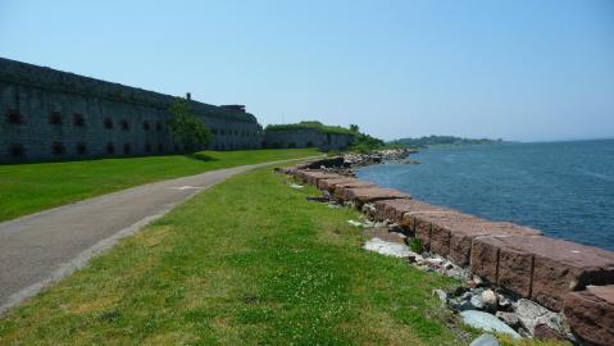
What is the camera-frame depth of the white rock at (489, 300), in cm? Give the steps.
Edge pixels: (489, 289), (489, 311)
Physical size parallel to the image plane ≈ 28.9 cm
Apparent size = 311 - 289 = 22 px
Focal length ≈ 440 px
Depth = focal length * physical size / apparent size = 440 * 28.9 / 22 = 578.0 cm
